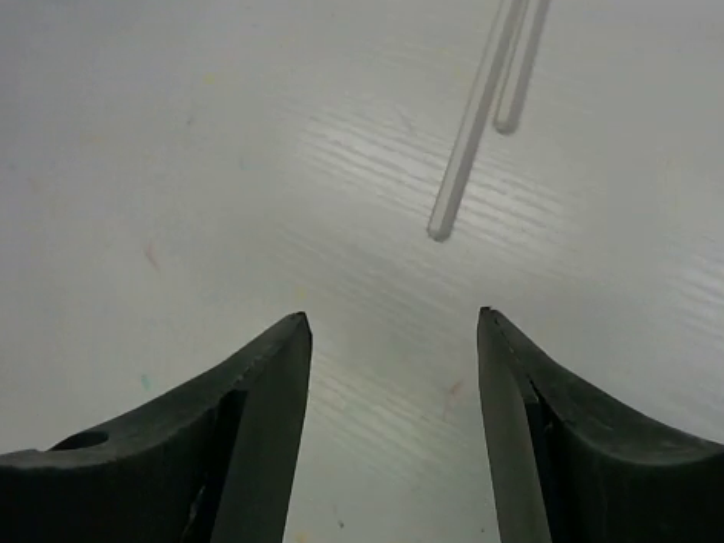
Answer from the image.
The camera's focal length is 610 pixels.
Can you see whether the spot at pixel (471, 382) or the spot at pixel (54, 330) is farther from the camera? The spot at pixel (54, 330)
What distance separates the spot at pixel (422, 408) from the camera? I need it in millimeters. Approximately 235 millimetres
If I drew a straight line from the spot at pixel (692, 20) to the spot at pixel (278, 143), how long would it be? I need it in millimeters. Approximately 172 millimetres
How far is the spot at pixel (692, 20) from where the picture was taken? I need it in millimeters. Approximately 210 millimetres
Need to know the nearer one: the spot at pixel (681, 36) or the spot at pixel (278, 143). The spot at pixel (681, 36)
Is it more than 200 millimetres from the camera to the spot at pixel (391, 54)? Answer yes or no. Yes
